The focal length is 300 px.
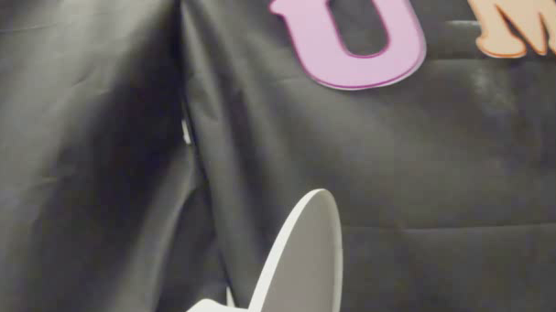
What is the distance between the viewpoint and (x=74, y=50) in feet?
1.587

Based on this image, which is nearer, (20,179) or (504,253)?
(20,179)

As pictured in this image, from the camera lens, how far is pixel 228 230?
1.956 ft

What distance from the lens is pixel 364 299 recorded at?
0.602 metres

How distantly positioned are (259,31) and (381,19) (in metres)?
0.289

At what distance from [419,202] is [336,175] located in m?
0.189

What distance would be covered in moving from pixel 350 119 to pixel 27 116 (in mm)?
617

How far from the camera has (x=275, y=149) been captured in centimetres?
64.9

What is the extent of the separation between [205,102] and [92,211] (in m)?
0.372

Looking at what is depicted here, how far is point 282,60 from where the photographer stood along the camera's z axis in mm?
648

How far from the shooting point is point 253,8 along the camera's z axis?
0.665m

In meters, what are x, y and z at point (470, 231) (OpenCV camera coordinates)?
(0.411, 0.160, 0.505)

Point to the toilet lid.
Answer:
(302, 270)

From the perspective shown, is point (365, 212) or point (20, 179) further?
point (365, 212)

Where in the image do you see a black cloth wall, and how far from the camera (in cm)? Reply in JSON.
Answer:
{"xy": [9, 143], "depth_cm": 32.7}

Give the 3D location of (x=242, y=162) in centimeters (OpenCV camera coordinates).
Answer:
(-7.7, 1.5, 64.2)

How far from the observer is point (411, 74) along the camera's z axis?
1.760 feet

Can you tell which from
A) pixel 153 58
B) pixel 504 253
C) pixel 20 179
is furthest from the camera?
pixel 153 58

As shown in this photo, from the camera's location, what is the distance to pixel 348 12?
1.879ft
